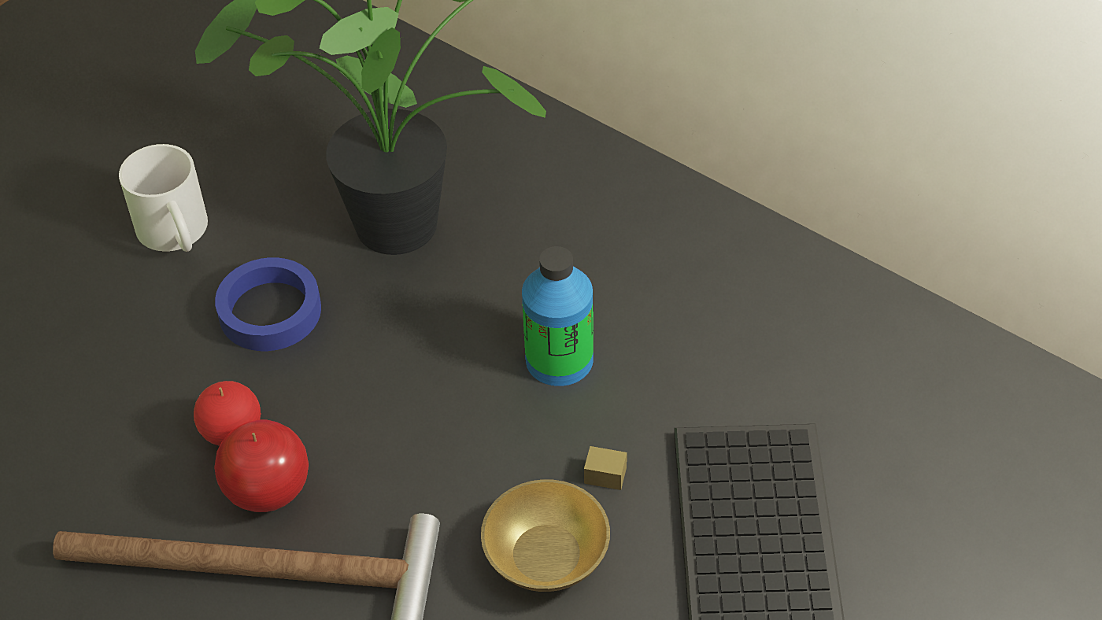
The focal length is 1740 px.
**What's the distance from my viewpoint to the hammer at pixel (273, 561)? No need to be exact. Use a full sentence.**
Measured from the camera, the hammer at pixel (273, 561) is 1.5 metres away.

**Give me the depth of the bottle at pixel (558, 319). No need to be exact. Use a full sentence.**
The distance from the camera to the bottle at pixel (558, 319) comes out to 1.6 metres.

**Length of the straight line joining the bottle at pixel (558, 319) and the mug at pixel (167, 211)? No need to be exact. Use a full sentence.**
As the crow flies, the bottle at pixel (558, 319) to the mug at pixel (167, 211) is 0.4 metres.

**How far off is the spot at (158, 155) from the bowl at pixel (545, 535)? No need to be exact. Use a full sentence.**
The 3D distance between the bowl at pixel (545, 535) and the spot at (158, 155) comes to 0.6 metres.

